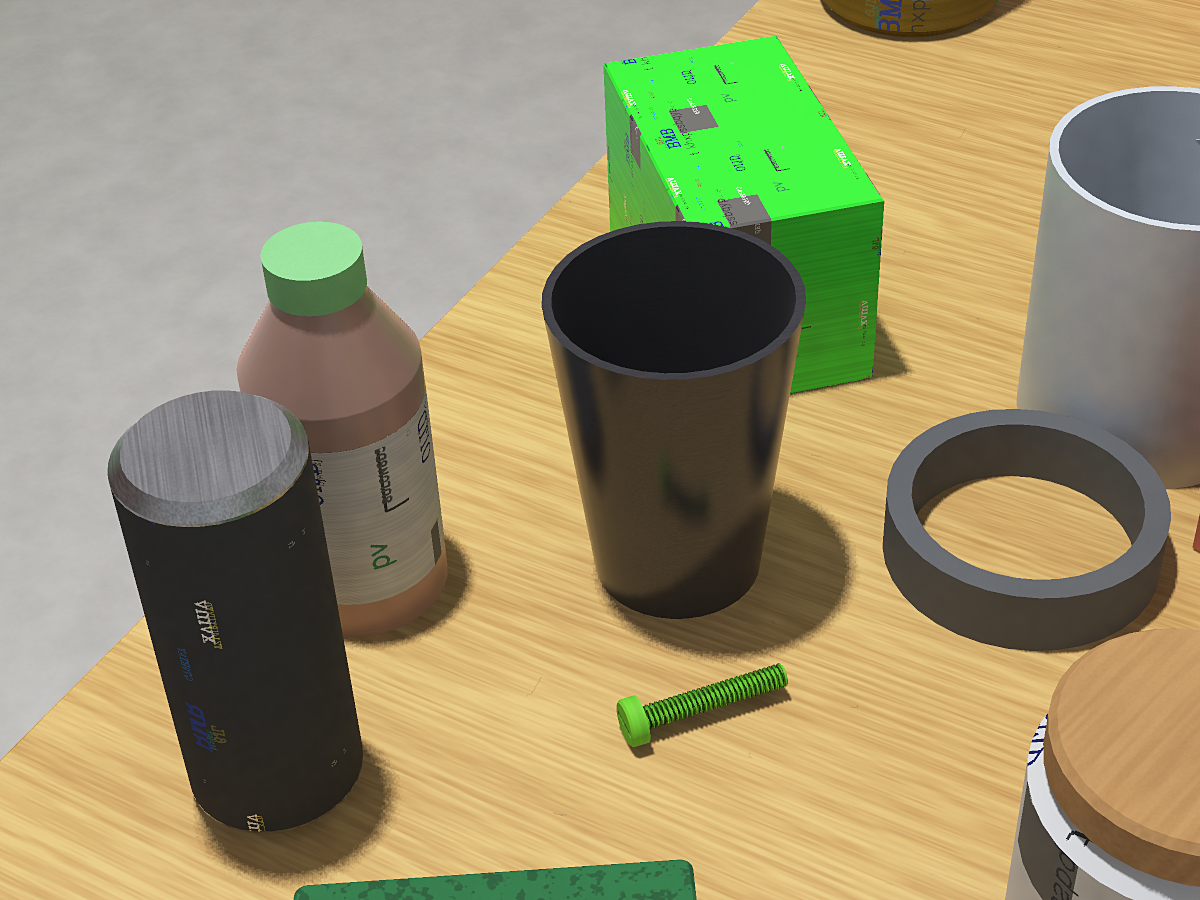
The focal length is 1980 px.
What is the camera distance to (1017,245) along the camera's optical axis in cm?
80.5

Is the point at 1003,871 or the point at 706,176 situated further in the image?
the point at 706,176

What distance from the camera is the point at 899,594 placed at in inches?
25.94

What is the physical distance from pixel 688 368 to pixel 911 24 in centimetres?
33.5

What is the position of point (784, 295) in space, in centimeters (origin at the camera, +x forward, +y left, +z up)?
(61.5, -5.7, 4.8)

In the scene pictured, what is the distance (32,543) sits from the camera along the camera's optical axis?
175.8 cm

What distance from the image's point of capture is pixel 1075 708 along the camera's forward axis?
0.478 metres

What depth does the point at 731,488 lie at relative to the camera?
0.613 m

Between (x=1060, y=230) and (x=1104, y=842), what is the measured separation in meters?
0.257

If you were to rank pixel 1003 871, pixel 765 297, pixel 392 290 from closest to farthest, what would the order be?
pixel 1003 871 → pixel 765 297 → pixel 392 290

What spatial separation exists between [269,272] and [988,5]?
479mm

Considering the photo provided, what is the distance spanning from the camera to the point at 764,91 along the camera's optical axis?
29.45 inches

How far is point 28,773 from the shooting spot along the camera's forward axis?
24.20 inches

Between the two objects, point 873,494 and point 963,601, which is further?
point 873,494

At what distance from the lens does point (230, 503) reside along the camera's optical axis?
50.7cm

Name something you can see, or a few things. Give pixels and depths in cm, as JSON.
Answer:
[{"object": "cup", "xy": [675, 433], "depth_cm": 58.9}, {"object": "bottle", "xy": [353, 422], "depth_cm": 59.5}]

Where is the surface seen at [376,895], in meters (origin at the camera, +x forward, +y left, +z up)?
(0.526, 0.059, -0.118)

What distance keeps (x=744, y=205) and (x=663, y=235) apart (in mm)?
69
